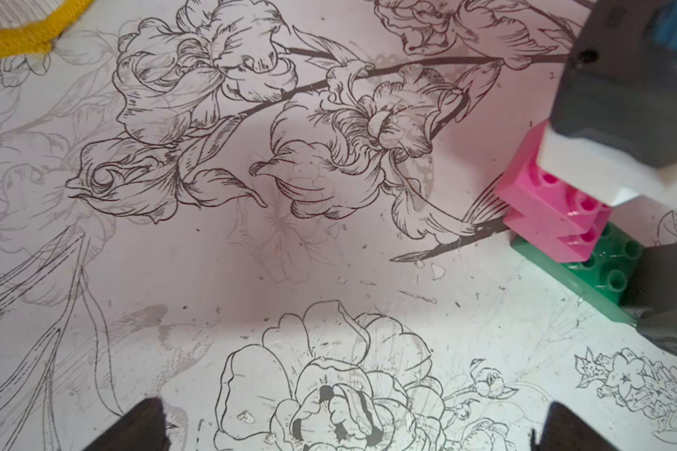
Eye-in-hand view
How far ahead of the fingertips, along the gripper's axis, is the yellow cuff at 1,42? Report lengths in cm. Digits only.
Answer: 12
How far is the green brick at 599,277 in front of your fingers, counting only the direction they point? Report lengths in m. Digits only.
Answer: 0.08
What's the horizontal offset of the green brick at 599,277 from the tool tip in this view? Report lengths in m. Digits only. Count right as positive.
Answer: +0.11
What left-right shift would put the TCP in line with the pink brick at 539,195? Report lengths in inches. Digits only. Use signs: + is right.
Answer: +3
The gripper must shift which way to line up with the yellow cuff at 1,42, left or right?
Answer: left
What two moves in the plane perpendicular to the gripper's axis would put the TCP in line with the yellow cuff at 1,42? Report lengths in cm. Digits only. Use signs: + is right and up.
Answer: -16, +7
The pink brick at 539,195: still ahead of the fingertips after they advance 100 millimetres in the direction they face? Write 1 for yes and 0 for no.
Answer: 0
